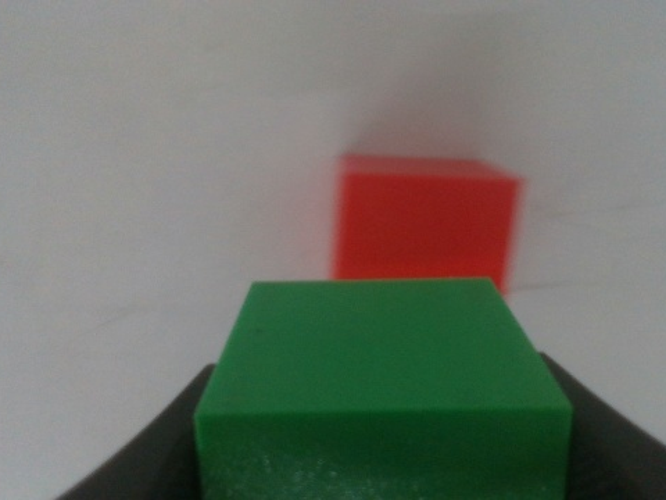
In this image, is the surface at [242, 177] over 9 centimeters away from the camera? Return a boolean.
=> true
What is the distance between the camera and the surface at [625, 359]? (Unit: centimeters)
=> 23.5 centimeters
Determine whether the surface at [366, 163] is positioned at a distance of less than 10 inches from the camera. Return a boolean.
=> true
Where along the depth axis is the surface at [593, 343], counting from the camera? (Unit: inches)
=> 9.2 inches
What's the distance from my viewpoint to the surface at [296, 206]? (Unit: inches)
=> 8.5 inches
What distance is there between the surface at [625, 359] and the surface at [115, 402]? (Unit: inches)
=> 7.4 inches
